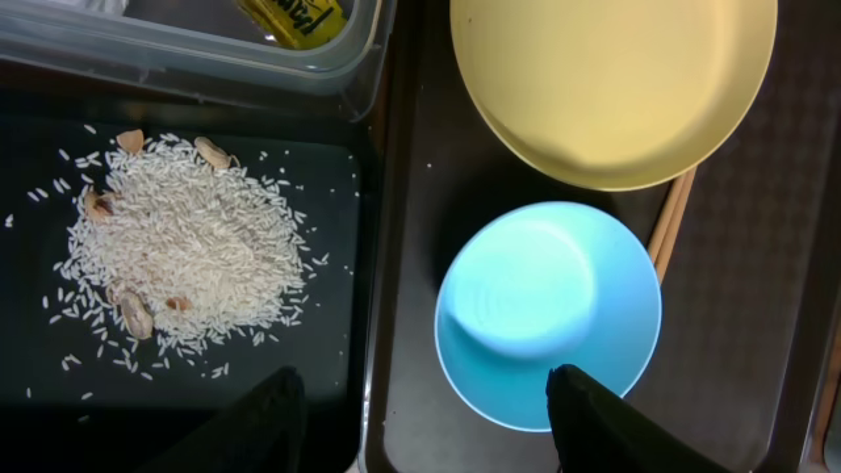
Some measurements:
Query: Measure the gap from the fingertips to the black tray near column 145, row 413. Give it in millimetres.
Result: 225 mm from the fingertips.
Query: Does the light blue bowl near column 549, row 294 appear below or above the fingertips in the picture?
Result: In the picture, the light blue bowl near column 549, row 294 is above the fingertips.
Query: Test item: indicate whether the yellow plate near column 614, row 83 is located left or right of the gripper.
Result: Pretty sure it's right.
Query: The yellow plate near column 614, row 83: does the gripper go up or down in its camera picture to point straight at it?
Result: Up, toward the yellow plate near column 614, row 83.
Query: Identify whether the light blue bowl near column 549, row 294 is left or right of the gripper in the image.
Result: Hmm, right.
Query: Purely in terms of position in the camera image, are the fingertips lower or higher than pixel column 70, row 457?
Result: In the camera image, the fingertips appear higher than pixel column 70, row 457.
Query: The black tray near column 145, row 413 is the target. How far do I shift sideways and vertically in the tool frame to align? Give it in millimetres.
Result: The sideways and vertical offset from the gripper's axis to the black tray near column 145, row 413 is 158 mm left and 124 mm down.
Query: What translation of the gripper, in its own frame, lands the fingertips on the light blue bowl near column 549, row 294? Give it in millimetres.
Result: It's 77 mm right, 74 mm down and 148 mm forward.
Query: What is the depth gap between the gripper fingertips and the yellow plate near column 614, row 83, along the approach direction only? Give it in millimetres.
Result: Estimated 193 mm.
